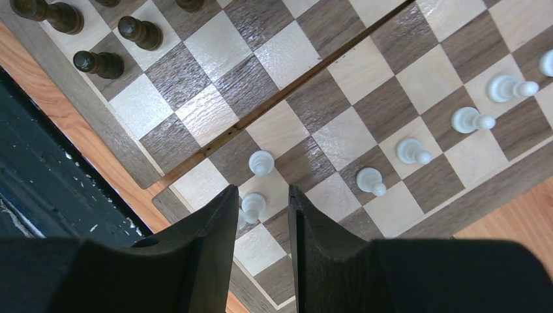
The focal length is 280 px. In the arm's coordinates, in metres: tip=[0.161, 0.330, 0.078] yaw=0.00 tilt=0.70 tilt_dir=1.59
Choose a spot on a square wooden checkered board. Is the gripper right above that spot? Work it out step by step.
Square wooden checkered board: pixel (387, 94)
Spot straight below the gripper: (265, 177)
Error right in the image ≈ 0.074 m
Error up in the image ≈ 0.052 m
Image right, in the arm's axes = (cos(yaw), sin(yaw)) = (cos(0.00), sin(0.00)) = (1.000, 0.000)
Image up, in the arm's axes = (-sin(yaw), cos(yaw)) = (0.000, 1.000)
Move = error right * image right + error up * image up = 0.074 * (1.000, 0.000) + 0.052 * (0.000, 1.000) = (0.074, 0.052) m
Goal = tip + move = (0.161, 0.330) + (0.074, 0.052) = (0.235, 0.382) m
Distance to move = sqrt(0.074^2 + 0.052^2) = 0.090 m
Lined up (within 0.02 m)? 0.090 >= 0.02, so no
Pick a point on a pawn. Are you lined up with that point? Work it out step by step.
Pawn: pixel (141, 32)
Spot straight below the gripper: (265, 177)
Error right in the image ≈ -0.064 m
Error up in the image ≈ 0.083 m
Image right, in the arm's axes = (cos(yaw), sin(yaw)) = (cos(0.00), sin(0.00)) = (1.000, 0.000)
Image up, in the arm's axes = (-sin(yaw), cos(yaw)) = (0.000, 1.000)
Move = error right * image right + error up * image up = -0.064 * (1.000, 0.000) + 0.083 * (0.000, 1.000) = (-0.064, 0.083) m
Goal = tip + move = (0.161, 0.330) + (-0.064, 0.083) = (0.097, 0.413) m
Distance to move = sqrt((-0.064)^2 + 0.083^2) = 0.105 m
Lined up (within 0.02 m)? 0.105 >= 0.02, so no
